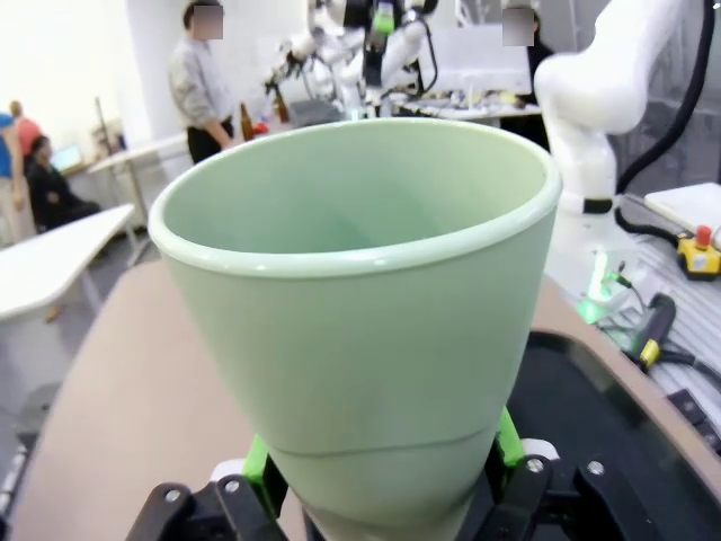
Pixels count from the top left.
Point (62, 201) and point (142, 239): distance? (in meters) Roughly is fine. 0.8 meters
How far back from point (577, 232) is point (62, 201) along the optical axis? (in meters) Roughly is fine. 2.1 meters
Between point (577, 232) and point (308, 114), how far is it? (in meters) Roughly is fine. 1.6 meters
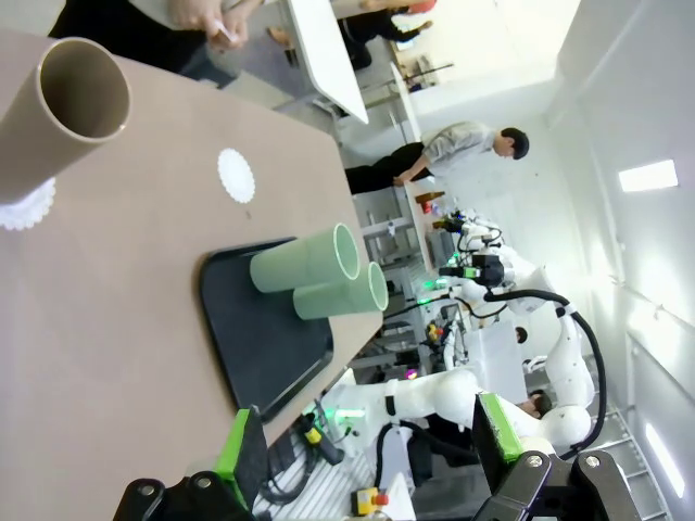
Point (512, 224) and point (343, 473): distance? (in meters) Roughly is fine. 4.4 meters
How far back from point (325, 58) is point (601, 318) along the optical axis? (in meters) Roughly is fine. 2.6 meters
Between point (325, 58) and point (538, 109), how far is it? (in meters) Roughly is fine. 3.6 meters
